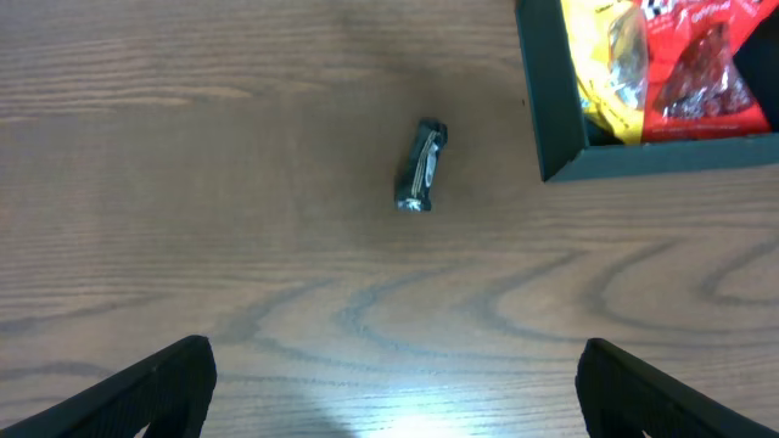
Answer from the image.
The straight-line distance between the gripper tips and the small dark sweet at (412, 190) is 0.246 meters.
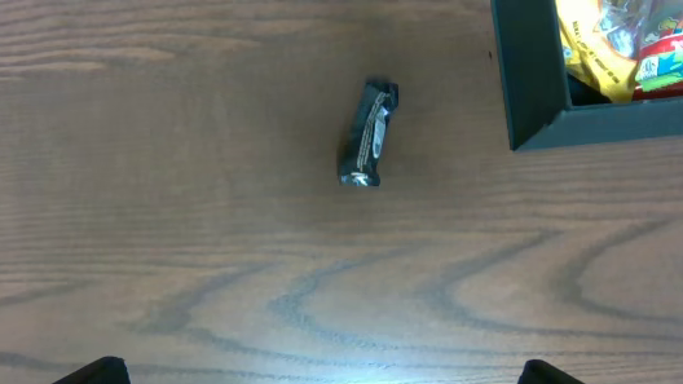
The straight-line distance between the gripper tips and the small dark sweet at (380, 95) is 0.257 meters.
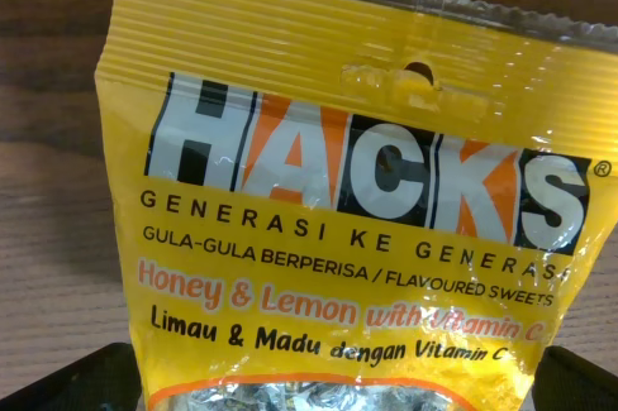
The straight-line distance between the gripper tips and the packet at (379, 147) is 0.052 meters.
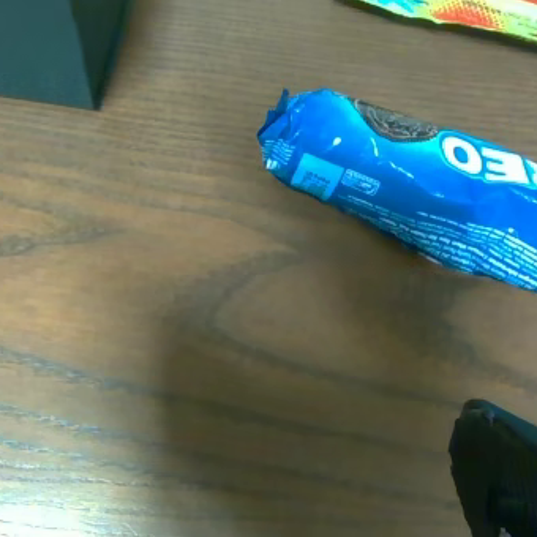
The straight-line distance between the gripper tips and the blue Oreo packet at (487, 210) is 0.153 meters.
